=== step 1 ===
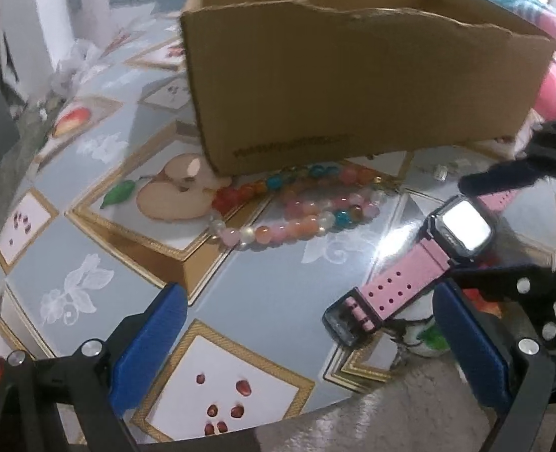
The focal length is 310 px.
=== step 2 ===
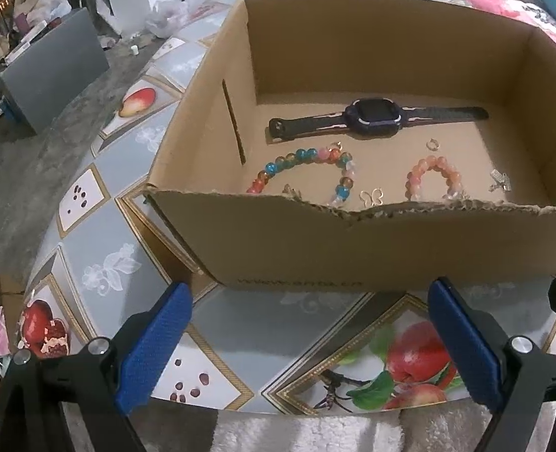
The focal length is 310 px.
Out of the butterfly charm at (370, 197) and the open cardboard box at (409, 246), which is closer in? The open cardboard box.
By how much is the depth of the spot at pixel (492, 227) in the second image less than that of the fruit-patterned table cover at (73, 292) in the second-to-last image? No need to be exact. 2 inches.
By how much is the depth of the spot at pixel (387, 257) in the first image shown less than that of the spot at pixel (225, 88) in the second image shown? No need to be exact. 1 inch.
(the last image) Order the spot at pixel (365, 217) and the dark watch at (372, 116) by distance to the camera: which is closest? The spot at pixel (365, 217).
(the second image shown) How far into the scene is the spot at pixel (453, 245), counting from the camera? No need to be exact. About 5 inches.
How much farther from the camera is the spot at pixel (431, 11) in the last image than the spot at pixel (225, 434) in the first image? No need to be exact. 3 inches.
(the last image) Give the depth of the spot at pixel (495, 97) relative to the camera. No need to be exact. About 10 inches.
